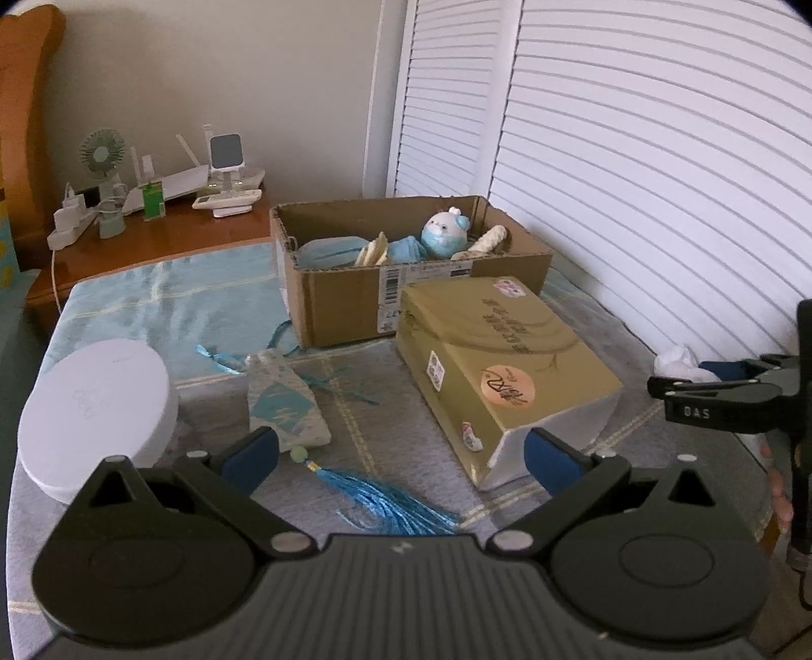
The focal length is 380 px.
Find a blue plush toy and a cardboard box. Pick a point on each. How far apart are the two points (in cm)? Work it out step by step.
Blue plush toy: pixel (444, 237), depth ≈ 36.0 cm
Cardboard box: pixel (497, 367), depth ≈ 19.6 cm
Gap in the image plane ≈ 11.6 cm
Depth gap = 36.0 − 19.6 = 16.4 cm
Straight-line distance = √(gap in the image plane² + depth gap²) = √(11.6² + 16.4²) = 20.1 cm
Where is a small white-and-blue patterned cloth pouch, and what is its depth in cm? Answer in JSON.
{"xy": [280, 399], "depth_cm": 21.3}
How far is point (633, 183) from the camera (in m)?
0.320
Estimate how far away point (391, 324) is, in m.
0.288
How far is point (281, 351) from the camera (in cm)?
27.7
